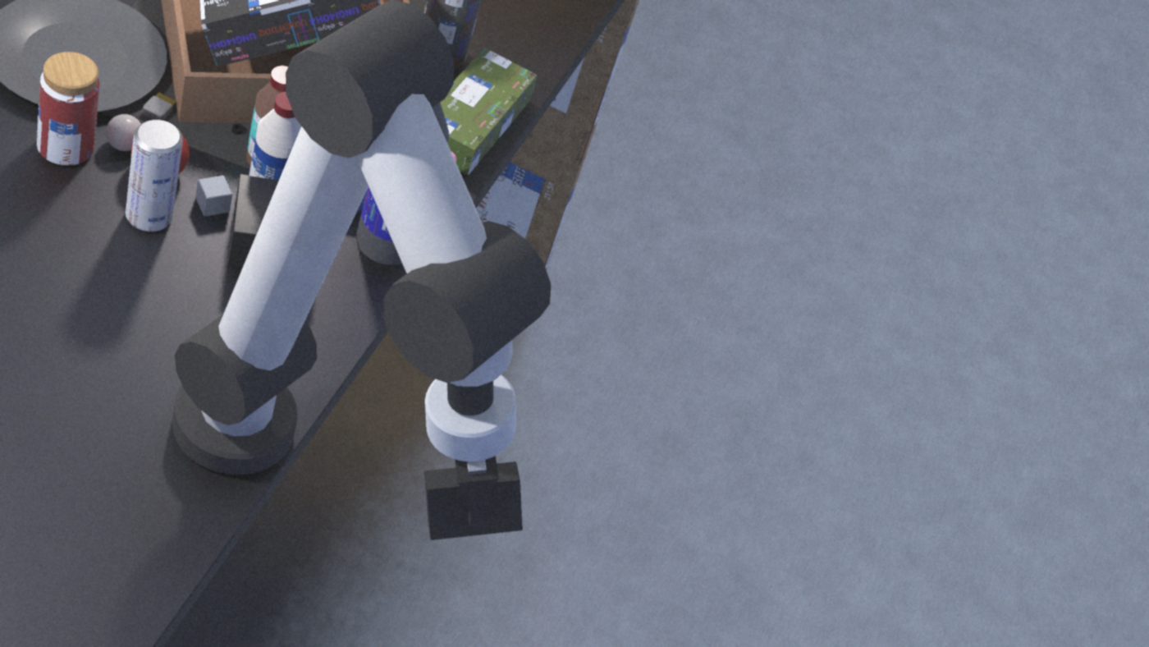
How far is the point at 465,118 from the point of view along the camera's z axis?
2.458 metres

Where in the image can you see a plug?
[158, 107]

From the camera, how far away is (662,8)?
397.9 cm

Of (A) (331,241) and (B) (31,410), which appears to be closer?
(A) (331,241)

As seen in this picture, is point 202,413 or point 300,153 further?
point 202,413

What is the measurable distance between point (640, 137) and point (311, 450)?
1.005 meters

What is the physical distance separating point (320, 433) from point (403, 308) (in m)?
1.449

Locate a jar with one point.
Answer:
[67, 108]

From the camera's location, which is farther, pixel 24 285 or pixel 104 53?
pixel 104 53

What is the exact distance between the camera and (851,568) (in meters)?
3.154

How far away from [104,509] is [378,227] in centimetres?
47.9

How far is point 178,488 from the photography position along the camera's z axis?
2.052 metres

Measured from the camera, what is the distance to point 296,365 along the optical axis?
2027 millimetres

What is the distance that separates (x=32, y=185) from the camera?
227.6 cm

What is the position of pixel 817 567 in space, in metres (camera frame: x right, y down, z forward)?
(0.385, 0.388, 3.138)

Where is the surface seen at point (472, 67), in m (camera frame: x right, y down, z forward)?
(-0.130, -0.326, 2.524)

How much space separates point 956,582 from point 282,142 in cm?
146.9

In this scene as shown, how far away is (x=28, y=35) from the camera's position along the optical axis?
2.426 metres

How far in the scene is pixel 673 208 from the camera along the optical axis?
360.3 cm
